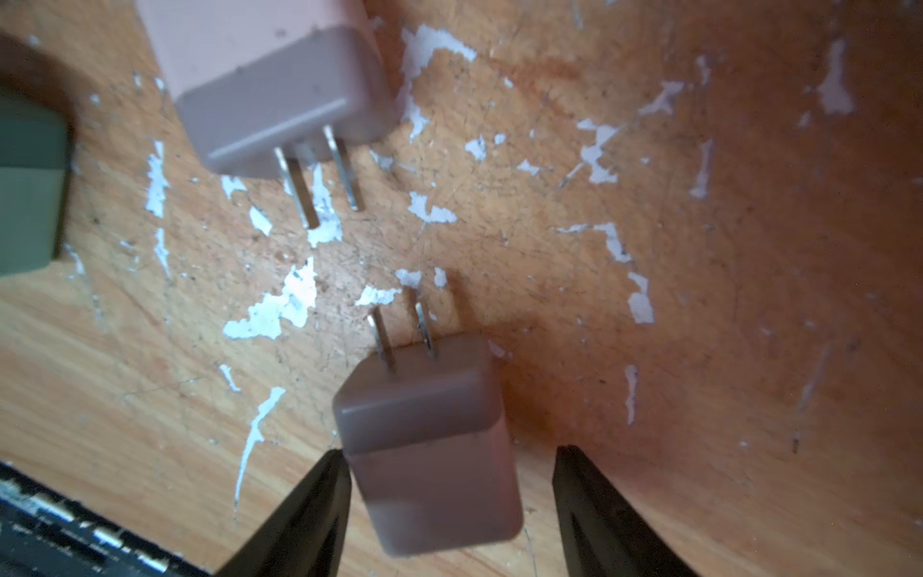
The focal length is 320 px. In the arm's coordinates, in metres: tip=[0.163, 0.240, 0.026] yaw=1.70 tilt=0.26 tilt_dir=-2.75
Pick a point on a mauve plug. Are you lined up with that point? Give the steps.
Mauve plug: pixel (429, 448)
Where the gripper would land: (453, 465)
Error right in the picture ≈ -0.005 m
Error up in the picture ≈ 0.017 m
Picture right, in the arm's axes = (cos(yaw), sin(yaw)) = (cos(1.70), sin(1.70)) = (-0.129, 0.992)
Picture up, in the arm's axes = (-sin(yaw), cos(yaw)) = (-0.992, -0.129)
Move = error right × picture right + error up × picture up = -0.005 × (-0.129, 0.992) + 0.017 × (-0.992, -0.129) = (-0.016, -0.007) m
Goal = tip + move = (0.163, 0.240) + (-0.016, -0.007) = (0.147, 0.233) m
Distance to move = √((-0.016)² + (-0.007)²) = 0.017 m
Lined up (within 0.02 m)? 0.017 < 0.02, so yes
